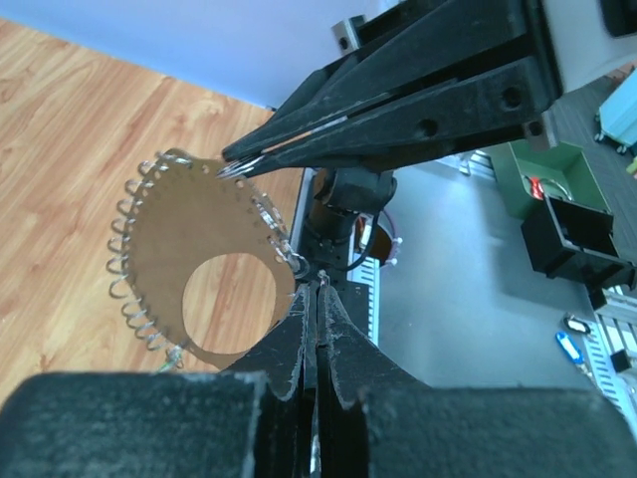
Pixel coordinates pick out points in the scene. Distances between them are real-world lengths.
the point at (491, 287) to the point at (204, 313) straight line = 0.425 m
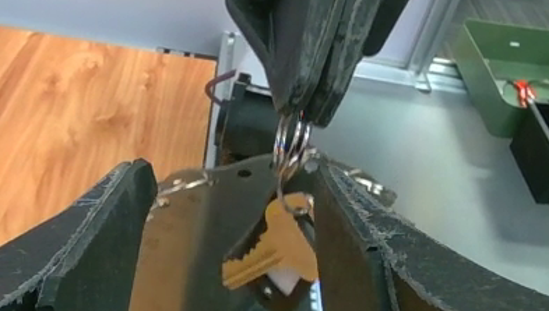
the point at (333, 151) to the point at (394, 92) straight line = 0.176 m
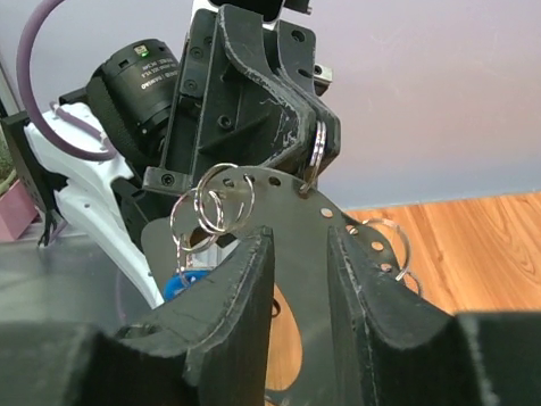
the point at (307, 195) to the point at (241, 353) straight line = 0.079 m
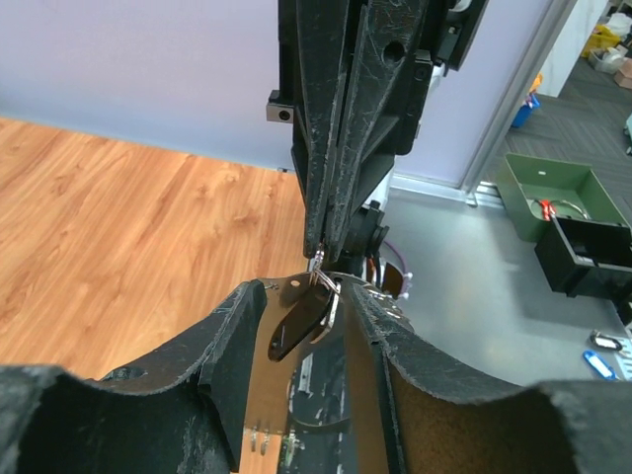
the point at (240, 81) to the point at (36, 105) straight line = 0.440 m
